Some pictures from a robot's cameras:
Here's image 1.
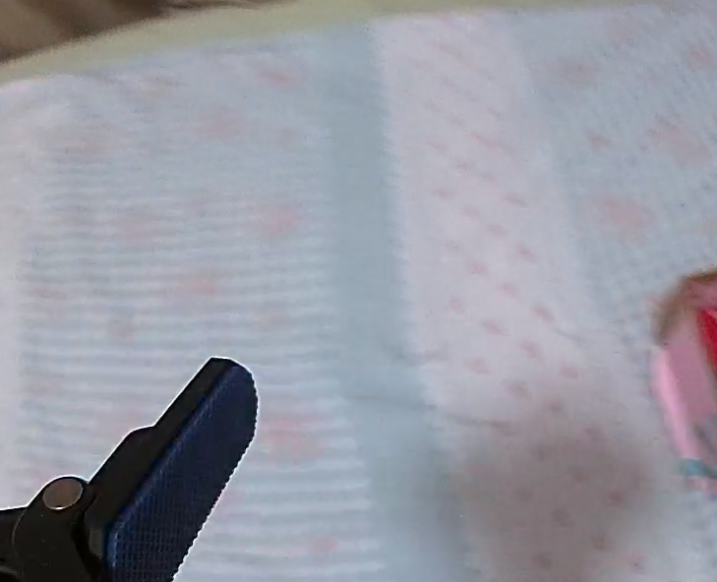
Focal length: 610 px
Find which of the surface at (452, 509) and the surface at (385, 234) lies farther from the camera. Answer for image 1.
Of the pair the surface at (452, 509) and the surface at (385, 234), the one farther out is the surface at (385, 234).
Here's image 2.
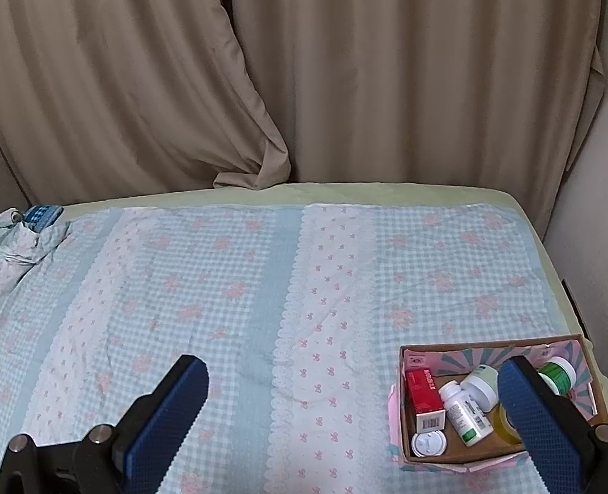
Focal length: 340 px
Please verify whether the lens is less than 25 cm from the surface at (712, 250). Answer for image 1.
no
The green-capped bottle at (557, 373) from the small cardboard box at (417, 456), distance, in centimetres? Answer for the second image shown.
The estimated distance from the small cardboard box at (417, 456) to the green-capped bottle at (557, 373) is 26.6 cm.
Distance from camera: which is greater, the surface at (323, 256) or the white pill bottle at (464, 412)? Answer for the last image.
Out of the surface at (323, 256) and the white pill bottle at (464, 412), the one further from the camera is the surface at (323, 256).
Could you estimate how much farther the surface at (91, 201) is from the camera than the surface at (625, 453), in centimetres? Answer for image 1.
Compared with the surface at (625, 453), the surface at (91, 201) is farther from the lens by 19.8 cm.
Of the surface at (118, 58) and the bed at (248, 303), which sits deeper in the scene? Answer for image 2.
Between the surface at (118, 58) and the bed at (248, 303), the object deeper in the scene is the surface at (118, 58).
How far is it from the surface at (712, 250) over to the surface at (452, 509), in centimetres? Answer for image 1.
Straight-line distance, the surface at (712, 250) to the surface at (452, 509): 34.6 cm.
